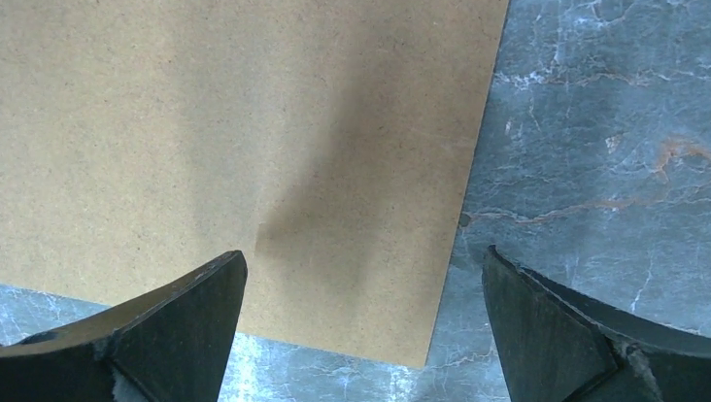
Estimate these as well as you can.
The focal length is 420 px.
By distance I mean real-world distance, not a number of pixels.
Pixel (442, 222) to pixel (135, 42), how far? 12.2 cm
the depth at pixel (135, 42)? 14.5 cm from the camera.
Estimate how far from the lens pixel (178, 121) is. Maybe 15.1 cm.
